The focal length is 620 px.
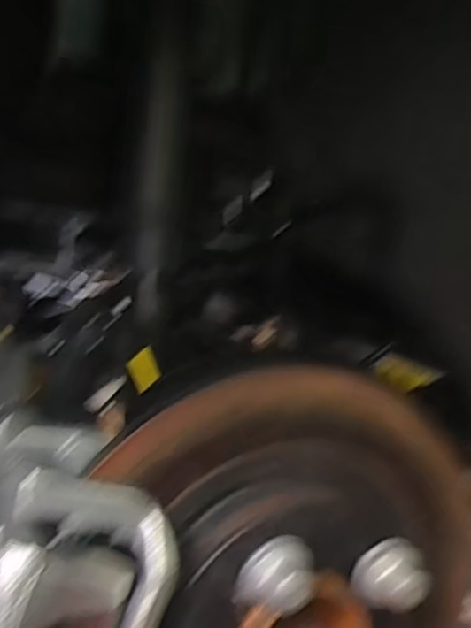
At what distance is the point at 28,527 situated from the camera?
23.9 centimetres

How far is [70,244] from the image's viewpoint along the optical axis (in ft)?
2.159

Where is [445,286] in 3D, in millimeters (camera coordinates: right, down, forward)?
(206, -27, 614)

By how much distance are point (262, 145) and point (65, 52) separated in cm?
18.3

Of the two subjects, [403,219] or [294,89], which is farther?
[403,219]

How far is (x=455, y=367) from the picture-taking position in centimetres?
63.9

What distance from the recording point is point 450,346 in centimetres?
63.2

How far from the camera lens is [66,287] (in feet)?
4.921

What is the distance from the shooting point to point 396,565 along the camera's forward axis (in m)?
0.286

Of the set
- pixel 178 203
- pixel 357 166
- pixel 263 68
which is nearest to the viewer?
pixel 178 203

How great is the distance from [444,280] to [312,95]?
0.219 meters

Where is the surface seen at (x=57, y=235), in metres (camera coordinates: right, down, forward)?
(-0.182, -0.080, 0.630)

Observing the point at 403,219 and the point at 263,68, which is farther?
the point at 403,219

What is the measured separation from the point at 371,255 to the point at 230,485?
0.374 m

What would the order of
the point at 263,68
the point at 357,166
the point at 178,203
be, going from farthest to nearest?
1. the point at 357,166
2. the point at 263,68
3. the point at 178,203

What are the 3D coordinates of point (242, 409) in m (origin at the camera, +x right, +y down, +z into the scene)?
(0.003, 0.045, 0.292)

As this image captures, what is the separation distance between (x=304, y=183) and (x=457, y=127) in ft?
0.463

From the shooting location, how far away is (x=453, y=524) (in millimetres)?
360

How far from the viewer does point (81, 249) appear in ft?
2.193

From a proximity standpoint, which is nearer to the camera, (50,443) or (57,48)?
(50,443)

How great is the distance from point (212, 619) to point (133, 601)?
43 mm

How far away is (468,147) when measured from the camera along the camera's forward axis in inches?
22.42

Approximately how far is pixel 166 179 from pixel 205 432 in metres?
0.231
